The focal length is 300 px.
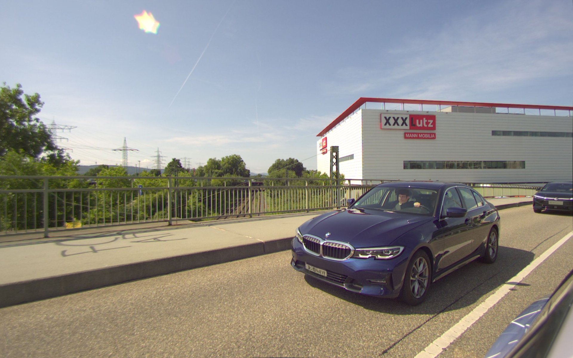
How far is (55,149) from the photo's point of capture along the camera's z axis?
36615 mm

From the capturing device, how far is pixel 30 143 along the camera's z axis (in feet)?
104

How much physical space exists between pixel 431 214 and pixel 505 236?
206 inches

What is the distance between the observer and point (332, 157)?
15070 mm

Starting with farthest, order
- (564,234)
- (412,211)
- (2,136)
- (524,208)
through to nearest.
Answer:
1. (2,136)
2. (524,208)
3. (564,234)
4. (412,211)

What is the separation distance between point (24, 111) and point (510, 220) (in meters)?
41.2

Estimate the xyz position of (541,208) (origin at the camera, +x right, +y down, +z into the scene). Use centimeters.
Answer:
(1281, 159, 1464)

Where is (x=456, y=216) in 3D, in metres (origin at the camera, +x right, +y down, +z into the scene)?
(2.56, 0.57, 4.36)

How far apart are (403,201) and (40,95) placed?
39814mm

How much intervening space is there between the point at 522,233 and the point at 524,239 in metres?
1.18

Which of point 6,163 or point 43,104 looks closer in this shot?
point 6,163

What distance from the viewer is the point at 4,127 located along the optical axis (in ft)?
99.7

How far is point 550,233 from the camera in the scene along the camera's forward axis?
833 centimetres

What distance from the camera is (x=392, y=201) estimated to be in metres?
5.94

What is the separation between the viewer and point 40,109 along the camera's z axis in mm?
31498

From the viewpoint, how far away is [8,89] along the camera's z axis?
2984 centimetres

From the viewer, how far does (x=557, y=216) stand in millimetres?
12698

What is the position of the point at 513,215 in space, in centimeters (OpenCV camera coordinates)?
(983, 163, 1264)

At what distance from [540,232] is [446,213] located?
6543 mm

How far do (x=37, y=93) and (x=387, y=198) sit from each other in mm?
39428

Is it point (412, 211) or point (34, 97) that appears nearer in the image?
point (412, 211)

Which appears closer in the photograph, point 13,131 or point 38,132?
point 13,131

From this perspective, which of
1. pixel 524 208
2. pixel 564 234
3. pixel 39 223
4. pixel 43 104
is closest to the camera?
pixel 564 234
